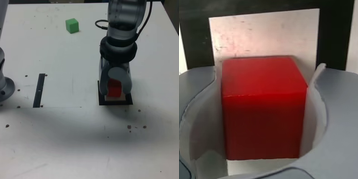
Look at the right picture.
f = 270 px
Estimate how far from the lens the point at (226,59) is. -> Approximately 16.3cm.
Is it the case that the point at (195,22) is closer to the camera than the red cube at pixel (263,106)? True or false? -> False
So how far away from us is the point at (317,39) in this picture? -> I'd estimate 16.2cm.
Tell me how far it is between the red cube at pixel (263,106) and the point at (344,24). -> About 7.2cm apart.
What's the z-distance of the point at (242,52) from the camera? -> I'd say 16.2cm.
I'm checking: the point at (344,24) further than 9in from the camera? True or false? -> False
